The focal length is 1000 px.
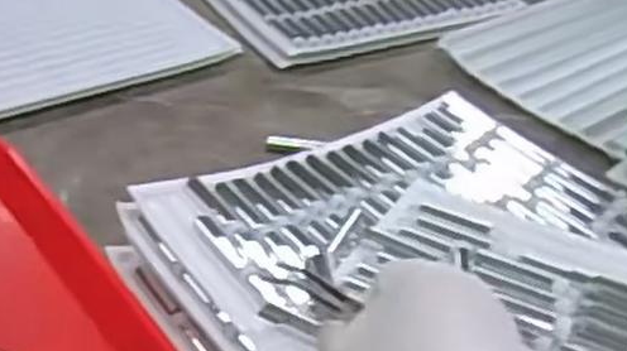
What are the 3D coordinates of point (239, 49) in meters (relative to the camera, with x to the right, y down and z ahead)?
(-0.080, -0.137, 1.098)

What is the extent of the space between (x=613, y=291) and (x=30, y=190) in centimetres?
39.8

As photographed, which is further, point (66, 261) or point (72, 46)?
point (72, 46)

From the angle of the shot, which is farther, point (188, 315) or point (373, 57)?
point (373, 57)

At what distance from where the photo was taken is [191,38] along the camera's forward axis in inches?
43.76

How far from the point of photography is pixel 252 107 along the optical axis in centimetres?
103.0

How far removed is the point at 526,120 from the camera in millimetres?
1004

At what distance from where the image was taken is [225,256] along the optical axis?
65.3 centimetres

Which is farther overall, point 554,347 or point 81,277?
point 81,277

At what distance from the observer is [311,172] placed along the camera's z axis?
0.749m

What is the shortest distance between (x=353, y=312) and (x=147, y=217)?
264mm

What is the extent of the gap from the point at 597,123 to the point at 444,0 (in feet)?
0.984

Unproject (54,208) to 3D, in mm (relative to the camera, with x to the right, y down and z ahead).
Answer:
(-176, 23, 687)

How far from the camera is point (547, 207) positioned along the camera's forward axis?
72.9cm

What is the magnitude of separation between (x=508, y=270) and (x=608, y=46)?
0.540 meters

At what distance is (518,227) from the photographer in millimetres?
684

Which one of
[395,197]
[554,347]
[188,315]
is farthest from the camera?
[395,197]

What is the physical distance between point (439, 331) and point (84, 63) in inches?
28.51

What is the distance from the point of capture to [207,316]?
625 millimetres

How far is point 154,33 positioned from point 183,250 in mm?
510

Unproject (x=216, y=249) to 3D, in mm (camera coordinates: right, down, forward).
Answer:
(-63, 49, 657)

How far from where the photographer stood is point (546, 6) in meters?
1.201

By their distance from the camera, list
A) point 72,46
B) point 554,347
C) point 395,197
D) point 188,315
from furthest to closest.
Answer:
point 72,46
point 395,197
point 188,315
point 554,347
